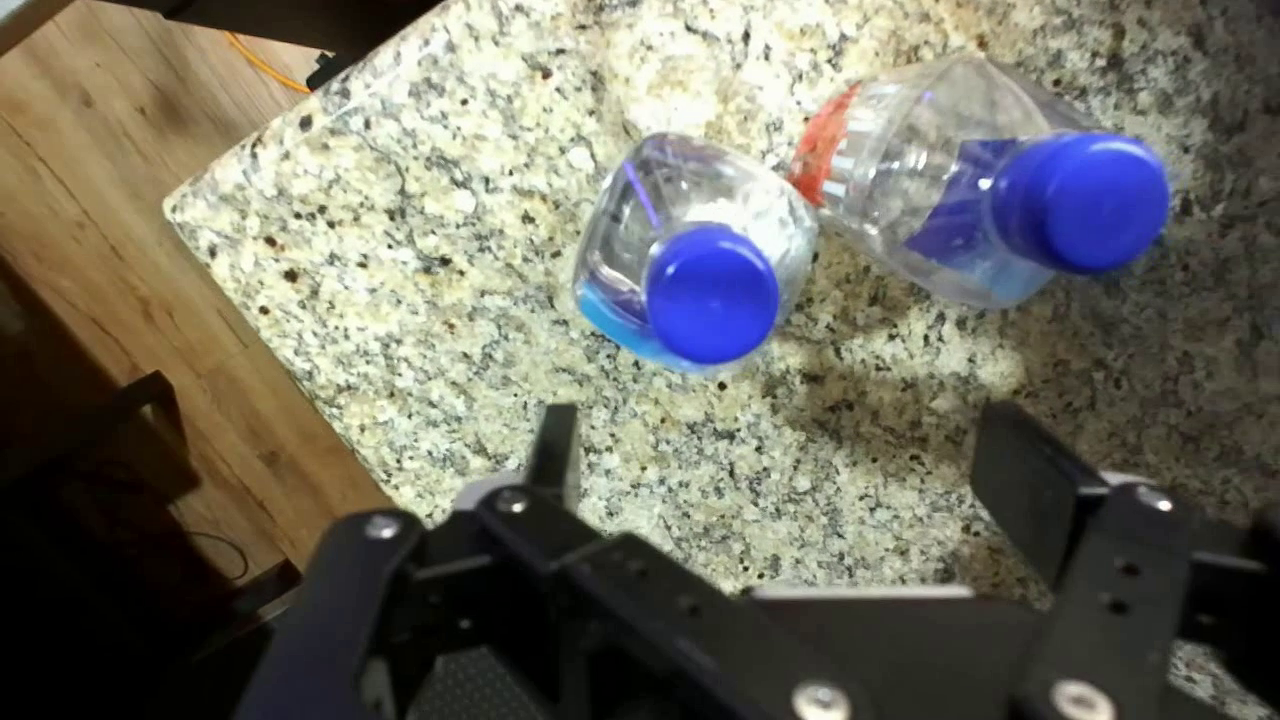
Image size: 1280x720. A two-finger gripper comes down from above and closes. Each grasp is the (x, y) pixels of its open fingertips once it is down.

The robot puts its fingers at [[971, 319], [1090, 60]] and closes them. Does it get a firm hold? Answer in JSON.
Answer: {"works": true}

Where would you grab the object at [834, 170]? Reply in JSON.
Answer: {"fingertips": [[974, 316], [1058, 57]]}

